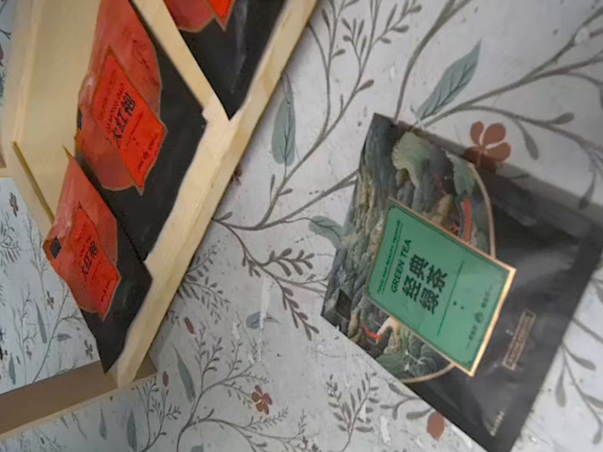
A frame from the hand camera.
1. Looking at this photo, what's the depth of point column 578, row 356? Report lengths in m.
0.14 m
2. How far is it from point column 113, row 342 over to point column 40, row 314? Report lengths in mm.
189 mm
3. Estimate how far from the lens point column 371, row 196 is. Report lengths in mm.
185 mm
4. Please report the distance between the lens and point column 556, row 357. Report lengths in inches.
6 in
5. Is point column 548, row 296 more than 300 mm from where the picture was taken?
no
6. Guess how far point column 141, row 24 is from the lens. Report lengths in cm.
23 cm
